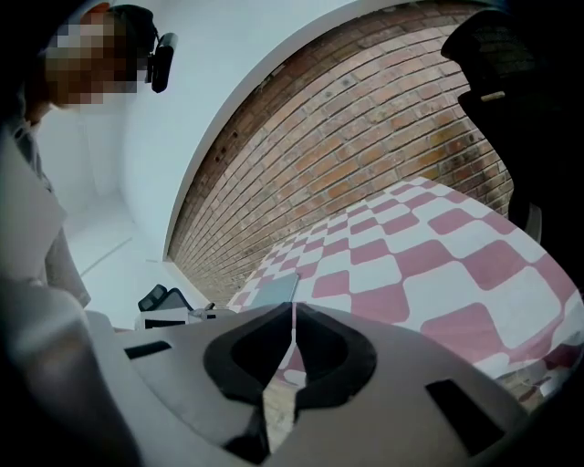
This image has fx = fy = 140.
The camera is separated from the notebook seen at x=276, y=290 by 35.8 cm.
Point x=338, y=306 lies at roughly 21.4 cm from the camera.
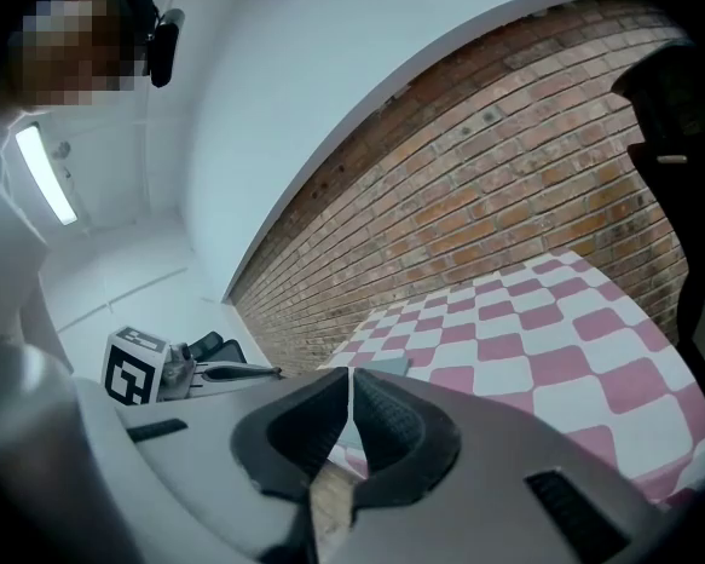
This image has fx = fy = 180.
The camera is separated from the notebook seen at x=388, y=362 by 41.8 cm.
Point x=221, y=320 lies at roughly 226.1 cm from the camera.
